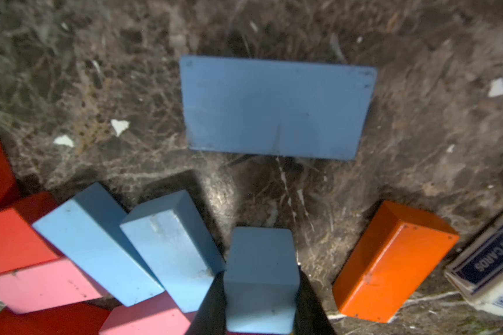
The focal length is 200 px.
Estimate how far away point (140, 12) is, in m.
0.068
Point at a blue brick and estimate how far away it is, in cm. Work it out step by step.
Pixel: (260, 106)
Opposite edges: (183, 101), (366, 114)
Apparent span = √((366 − 183)² + (114 − 101)²) = 183 px
True span ≈ 6.0 cm
Depth = focal length × true span / apparent span = 200 × 6.0 / 183 = 6.6 cm
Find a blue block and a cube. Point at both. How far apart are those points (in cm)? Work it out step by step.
Blue block: at (80, 227), depth ≈ 8.7 cm
Cube: at (262, 276), depth ≈ 8.0 cm
Difference across the image ≈ 8.2 cm
Depth difference = 8.7 − 8.0 = 0.7 cm
Straight-line distance = √(difference across the image² + depth difference²) = √(8.2² + 0.7²) = 8.2 cm
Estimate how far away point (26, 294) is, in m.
0.106
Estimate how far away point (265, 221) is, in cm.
10.0
